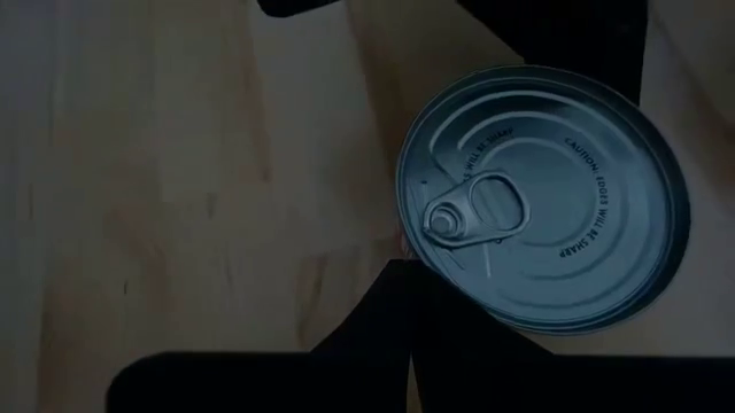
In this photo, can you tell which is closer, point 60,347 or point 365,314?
point 365,314

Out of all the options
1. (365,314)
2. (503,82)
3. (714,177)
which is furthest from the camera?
(714,177)

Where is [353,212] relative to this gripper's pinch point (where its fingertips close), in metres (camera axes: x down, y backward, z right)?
(-0.017, -0.036, -0.017)

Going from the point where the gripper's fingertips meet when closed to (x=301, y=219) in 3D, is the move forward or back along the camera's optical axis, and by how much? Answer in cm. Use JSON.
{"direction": "forward", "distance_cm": 3.6}

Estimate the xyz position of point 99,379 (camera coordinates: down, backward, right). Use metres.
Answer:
(0.060, -0.129, -0.095)

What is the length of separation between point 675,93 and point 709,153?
1.14 inches

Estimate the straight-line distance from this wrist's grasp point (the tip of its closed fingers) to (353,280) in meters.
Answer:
0.03

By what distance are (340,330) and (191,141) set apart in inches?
5.02

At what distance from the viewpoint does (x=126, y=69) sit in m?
0.17

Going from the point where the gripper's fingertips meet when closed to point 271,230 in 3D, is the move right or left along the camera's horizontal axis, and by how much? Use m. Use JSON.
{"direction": "left", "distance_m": 0.049}

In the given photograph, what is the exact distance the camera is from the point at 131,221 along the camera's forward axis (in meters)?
0.15

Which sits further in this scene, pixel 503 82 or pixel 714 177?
pixel 714 177

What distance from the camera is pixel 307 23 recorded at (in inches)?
6.93

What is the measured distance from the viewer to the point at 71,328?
0.441 feet

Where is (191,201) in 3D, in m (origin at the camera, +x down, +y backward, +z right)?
(-0.003, -0.149, -0.072)

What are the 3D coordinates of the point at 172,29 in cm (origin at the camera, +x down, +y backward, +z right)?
(-8.7, -17.8, -9.5)

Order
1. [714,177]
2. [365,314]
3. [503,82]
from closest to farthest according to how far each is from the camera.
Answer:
[365,314] < [503,82] < [714,177]

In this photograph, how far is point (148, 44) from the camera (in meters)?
0.18

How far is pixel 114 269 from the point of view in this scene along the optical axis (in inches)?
5.56

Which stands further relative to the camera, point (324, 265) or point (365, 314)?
point (324, 265)

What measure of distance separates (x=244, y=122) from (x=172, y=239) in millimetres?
56

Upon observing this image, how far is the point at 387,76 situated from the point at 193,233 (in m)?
0.10

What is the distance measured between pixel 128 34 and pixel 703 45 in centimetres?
26.7

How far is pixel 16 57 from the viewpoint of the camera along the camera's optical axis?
17.6 cm

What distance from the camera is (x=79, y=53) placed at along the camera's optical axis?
6.92 inches

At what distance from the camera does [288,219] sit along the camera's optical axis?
0.476 feet

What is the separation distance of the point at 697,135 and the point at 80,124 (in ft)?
0.86
